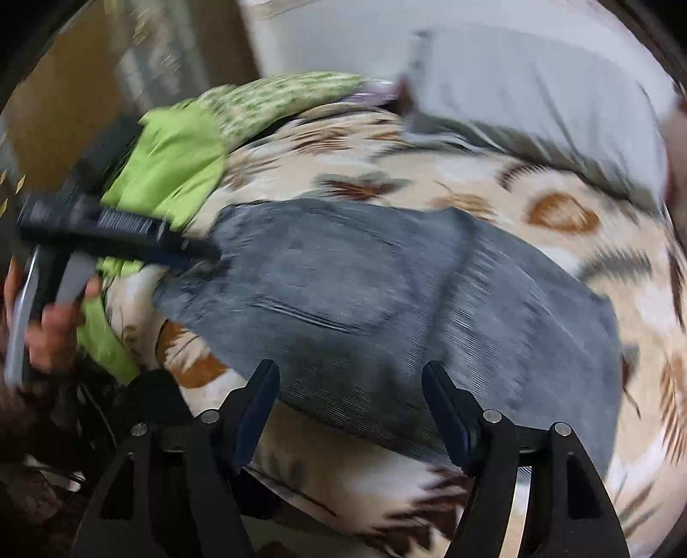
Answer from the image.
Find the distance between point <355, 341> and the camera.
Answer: 0.192 m.
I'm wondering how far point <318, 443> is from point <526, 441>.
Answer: 0.145 m.
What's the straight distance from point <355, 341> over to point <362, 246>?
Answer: 0.091 m.
